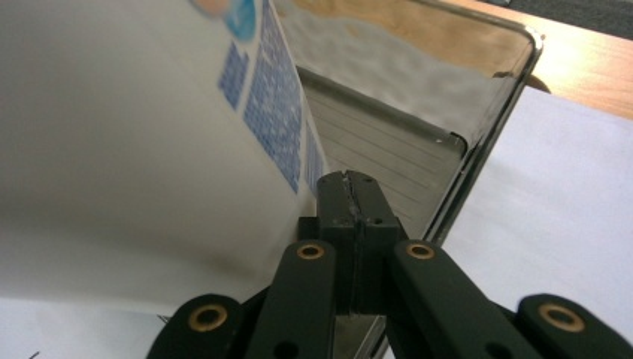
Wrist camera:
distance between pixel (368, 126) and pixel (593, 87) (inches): 6.3
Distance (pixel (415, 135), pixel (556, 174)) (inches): 3.0
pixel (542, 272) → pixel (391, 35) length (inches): 5.4
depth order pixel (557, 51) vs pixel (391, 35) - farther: pixel (557, 51)
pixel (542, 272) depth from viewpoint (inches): 6.1
